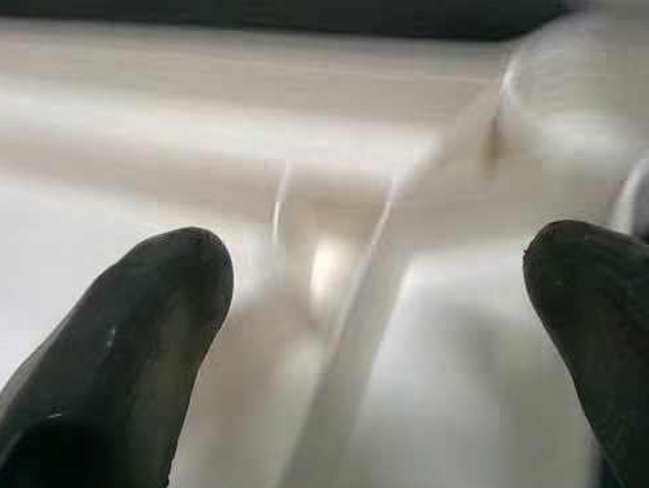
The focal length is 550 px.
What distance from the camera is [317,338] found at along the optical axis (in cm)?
16.3

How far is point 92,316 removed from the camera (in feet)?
0.218

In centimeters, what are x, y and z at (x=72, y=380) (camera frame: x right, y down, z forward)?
(-2.7, 1.4, 5.8)

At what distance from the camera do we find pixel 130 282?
0.238ft

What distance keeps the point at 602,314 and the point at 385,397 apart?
0.088m

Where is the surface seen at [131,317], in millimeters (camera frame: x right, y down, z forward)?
(-24, 9, 66)

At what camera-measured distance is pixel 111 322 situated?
2.55 inches

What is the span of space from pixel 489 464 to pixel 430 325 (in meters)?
0.041

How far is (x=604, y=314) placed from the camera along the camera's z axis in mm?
75

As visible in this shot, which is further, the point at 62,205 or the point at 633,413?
the point at 62,205

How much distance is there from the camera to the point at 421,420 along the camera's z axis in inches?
5.85

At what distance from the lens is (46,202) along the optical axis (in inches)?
9.30

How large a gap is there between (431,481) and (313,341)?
50mm

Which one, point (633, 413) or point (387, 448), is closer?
point (633, 413)

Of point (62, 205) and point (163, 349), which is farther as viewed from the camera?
point (62, 205)

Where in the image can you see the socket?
[609, 103]

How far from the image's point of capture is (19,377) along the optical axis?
0.203 feet
